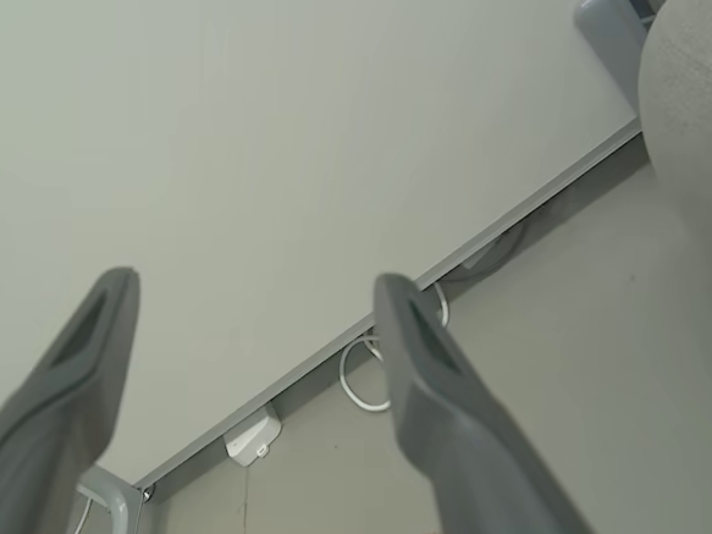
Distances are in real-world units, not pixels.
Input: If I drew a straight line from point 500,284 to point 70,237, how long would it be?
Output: 0.561 m.
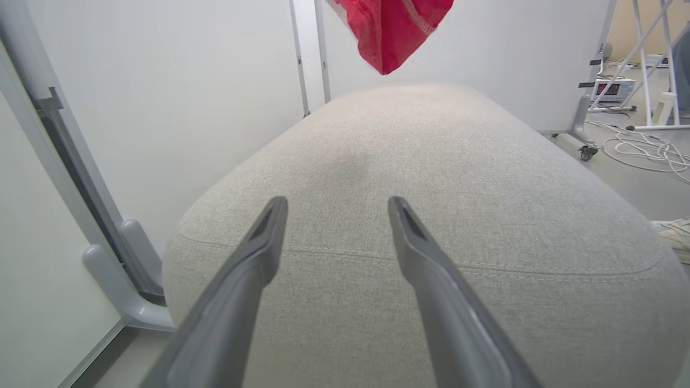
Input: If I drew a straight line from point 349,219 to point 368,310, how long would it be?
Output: 0.084 m.
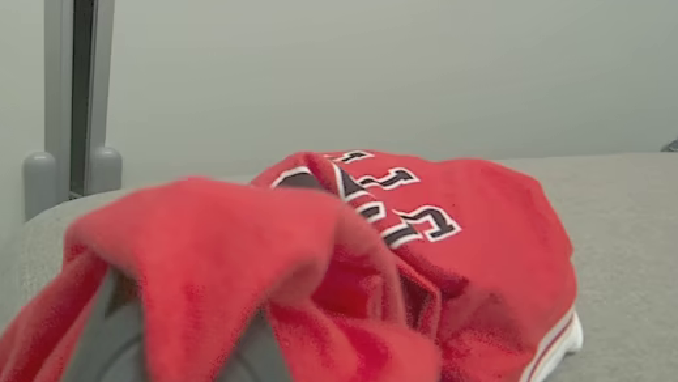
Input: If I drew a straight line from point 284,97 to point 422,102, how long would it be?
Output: 0.225 m.
